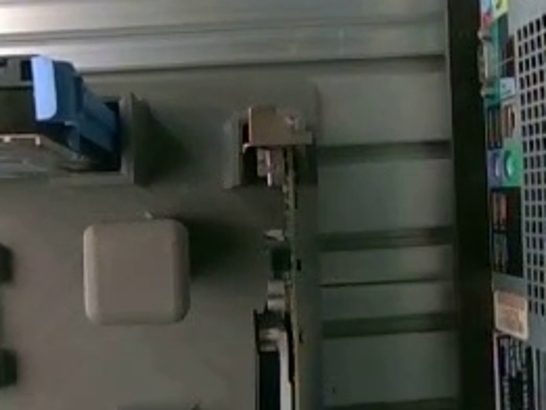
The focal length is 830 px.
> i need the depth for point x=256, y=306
37.8 centimetres
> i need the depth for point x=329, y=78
38.5 centimetres
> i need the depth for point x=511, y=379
37.1 centimetres
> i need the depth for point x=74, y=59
37.9 centimetres
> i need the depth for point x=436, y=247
38.6 centimetres
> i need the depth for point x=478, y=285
37.0 centimetres
